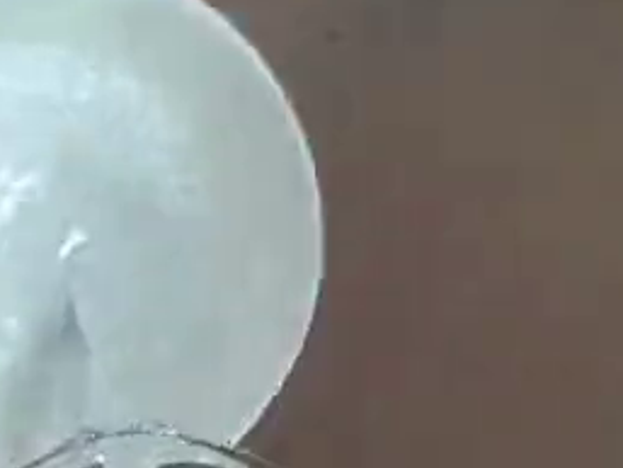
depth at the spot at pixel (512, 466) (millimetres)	278
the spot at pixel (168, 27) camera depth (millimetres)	202
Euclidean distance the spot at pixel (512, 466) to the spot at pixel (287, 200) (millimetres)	121
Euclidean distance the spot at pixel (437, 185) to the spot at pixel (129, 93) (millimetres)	99
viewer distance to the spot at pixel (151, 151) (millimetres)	208
